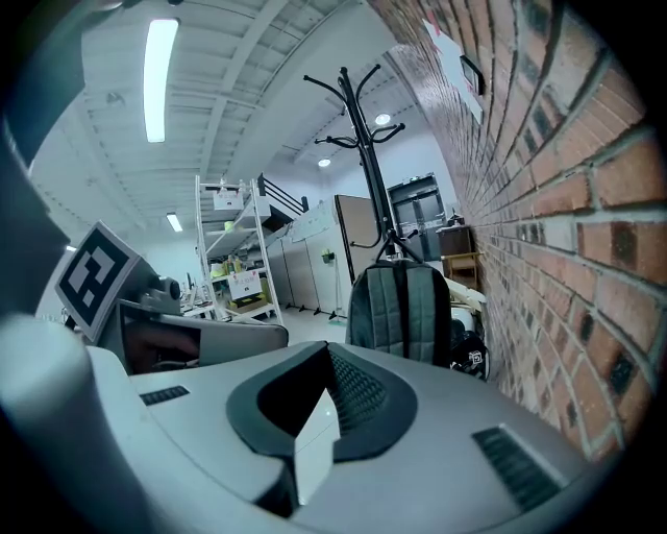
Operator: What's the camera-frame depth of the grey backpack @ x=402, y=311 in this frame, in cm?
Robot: The grey backpack @ x=402, y=311 sits about 34 centimetres away.
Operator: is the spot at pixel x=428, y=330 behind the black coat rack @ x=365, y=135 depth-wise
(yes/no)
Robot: No
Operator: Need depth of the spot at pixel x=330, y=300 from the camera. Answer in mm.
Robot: Approximately 2477 millimetres.
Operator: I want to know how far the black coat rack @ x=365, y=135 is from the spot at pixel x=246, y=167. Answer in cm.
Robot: About 246 centimetres.
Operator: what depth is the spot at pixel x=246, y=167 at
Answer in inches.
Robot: 81 inches.
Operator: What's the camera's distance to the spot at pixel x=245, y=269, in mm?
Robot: Somewhere near 1551 millimetres.
